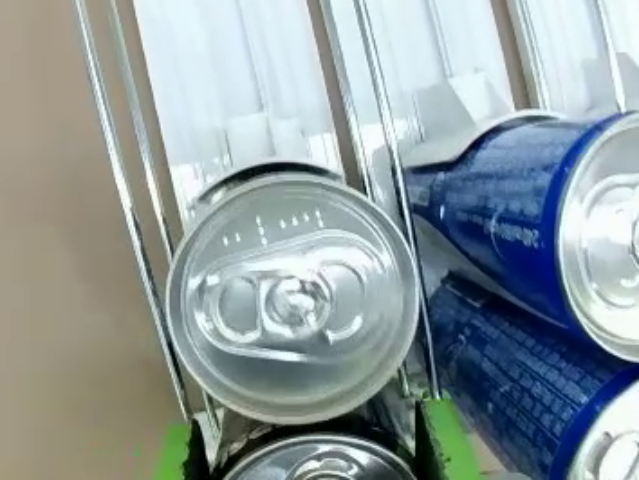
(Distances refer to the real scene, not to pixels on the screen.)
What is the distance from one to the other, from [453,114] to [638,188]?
0.121 metres

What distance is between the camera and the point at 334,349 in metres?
0.130

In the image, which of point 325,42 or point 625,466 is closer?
point 625,466

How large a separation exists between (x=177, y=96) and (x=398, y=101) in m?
0.084

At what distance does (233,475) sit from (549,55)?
0.212 meters

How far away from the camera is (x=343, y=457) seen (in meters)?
0.128

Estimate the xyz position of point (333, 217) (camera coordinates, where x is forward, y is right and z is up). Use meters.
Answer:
(0.130, 0.003, 0.004)

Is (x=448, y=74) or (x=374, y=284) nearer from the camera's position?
(x=374, y=284)

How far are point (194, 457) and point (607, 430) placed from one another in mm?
90

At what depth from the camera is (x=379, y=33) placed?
9.64 inches

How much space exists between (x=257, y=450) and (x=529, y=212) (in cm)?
7.5

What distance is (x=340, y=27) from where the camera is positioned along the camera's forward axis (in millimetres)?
242

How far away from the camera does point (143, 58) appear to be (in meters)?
0.238

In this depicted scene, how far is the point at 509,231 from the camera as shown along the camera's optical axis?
0.141 m

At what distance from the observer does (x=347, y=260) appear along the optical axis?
5.11 inches

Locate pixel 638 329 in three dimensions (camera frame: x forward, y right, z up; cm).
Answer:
(12.2, 6.5, -1.7)

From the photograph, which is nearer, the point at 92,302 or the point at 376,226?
the point at 376,226

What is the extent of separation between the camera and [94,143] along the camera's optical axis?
0.241 meters

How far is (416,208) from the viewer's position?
0.231m

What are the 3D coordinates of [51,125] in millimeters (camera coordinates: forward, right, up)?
(238, -104, 46)

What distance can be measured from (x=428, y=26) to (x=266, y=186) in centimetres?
15.0
